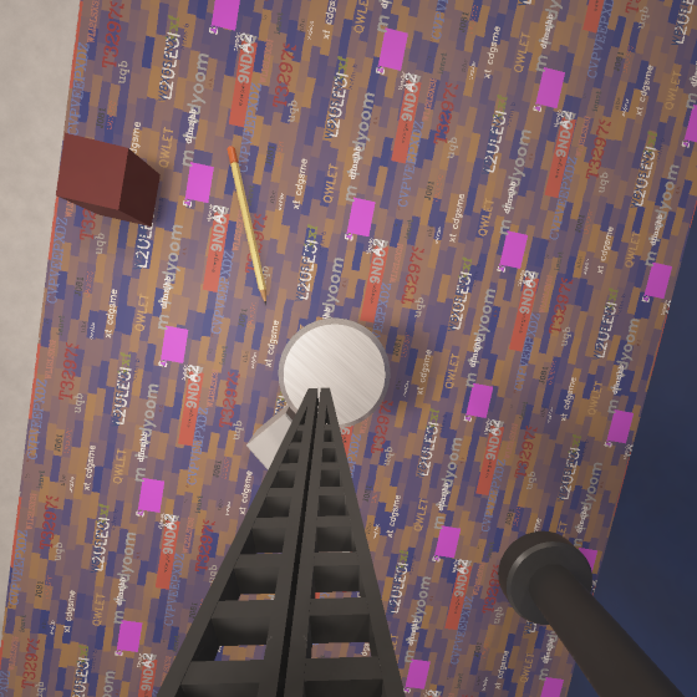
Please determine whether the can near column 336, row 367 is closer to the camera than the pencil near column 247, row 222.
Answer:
Yep.
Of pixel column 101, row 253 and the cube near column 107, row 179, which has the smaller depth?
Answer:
cube near column 107, row 179
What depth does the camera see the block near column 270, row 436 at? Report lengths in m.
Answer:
0.286
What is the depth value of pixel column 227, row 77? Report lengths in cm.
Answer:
30.1
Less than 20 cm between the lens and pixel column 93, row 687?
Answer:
Nope.
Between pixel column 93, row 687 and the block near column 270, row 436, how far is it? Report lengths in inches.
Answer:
13.5
